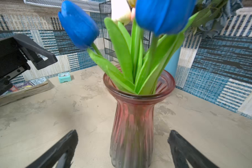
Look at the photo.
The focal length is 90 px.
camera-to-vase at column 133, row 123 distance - 14.0 centimeters
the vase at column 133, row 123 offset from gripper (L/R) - Right by 1.7 centimeters
